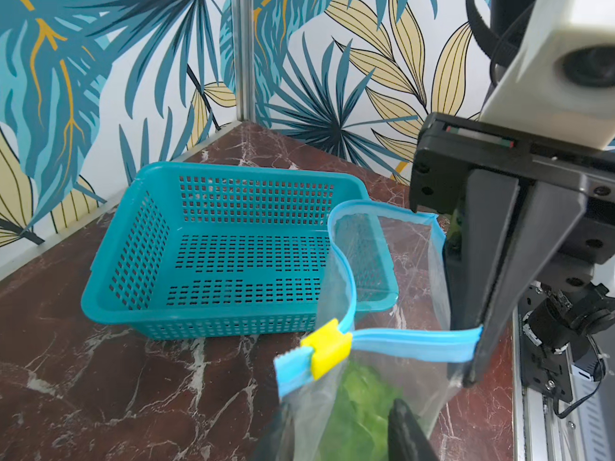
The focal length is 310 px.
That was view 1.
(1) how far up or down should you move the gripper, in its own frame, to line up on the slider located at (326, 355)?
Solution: 1.2 cm up
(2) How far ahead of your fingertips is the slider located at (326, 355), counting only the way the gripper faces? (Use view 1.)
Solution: 0.9 cm
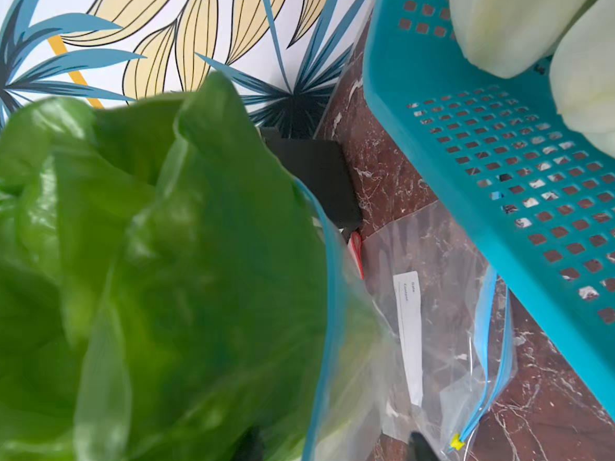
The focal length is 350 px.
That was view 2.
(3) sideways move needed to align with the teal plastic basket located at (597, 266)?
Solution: 12.4 cm to the right
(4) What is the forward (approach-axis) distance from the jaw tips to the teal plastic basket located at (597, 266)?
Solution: 8.1 cm
